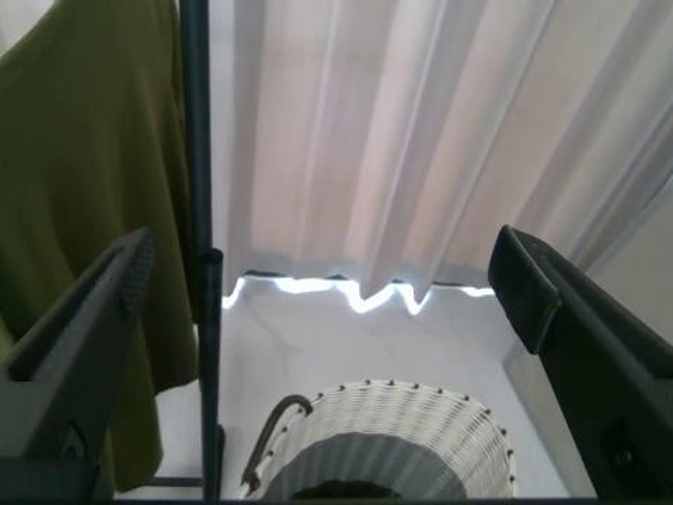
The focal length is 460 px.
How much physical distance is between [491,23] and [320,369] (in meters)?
0.93

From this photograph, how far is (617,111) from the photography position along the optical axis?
119.4 cm

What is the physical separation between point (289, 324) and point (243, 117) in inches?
24.18

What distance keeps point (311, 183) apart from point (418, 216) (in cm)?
34.0

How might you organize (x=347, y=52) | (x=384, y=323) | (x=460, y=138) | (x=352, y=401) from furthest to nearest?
1. (x=384, y=323)
2. (x=460, y=138)
3. (x=347, y=52)
4. (x=352, y=401)

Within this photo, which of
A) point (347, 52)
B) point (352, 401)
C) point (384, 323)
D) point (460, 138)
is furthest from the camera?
point (384, 323)

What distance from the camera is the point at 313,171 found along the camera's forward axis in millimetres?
1213

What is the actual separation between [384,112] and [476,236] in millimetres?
556

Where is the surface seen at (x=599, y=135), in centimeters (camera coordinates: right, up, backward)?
(67.8, 30.4, -124.0)

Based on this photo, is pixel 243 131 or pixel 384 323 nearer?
pixel 243 131

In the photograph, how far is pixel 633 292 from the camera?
1.08 metres

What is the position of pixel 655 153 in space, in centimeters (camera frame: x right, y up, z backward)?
(78.3, 24.4, -119.2)

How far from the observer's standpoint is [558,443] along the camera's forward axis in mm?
1157

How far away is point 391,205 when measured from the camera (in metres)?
1.27

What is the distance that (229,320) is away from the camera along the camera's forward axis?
132.6cm

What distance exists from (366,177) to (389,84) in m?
0.26

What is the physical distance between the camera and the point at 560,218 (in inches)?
55.49

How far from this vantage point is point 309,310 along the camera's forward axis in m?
1.41

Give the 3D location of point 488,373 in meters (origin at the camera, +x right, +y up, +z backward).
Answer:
(0.439, -0.353, -1.363)

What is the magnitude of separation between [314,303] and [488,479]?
0.81m

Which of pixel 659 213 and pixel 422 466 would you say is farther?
pixel 659 213

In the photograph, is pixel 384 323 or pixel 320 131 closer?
pixel 320 131

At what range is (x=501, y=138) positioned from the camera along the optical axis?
3.996 feet
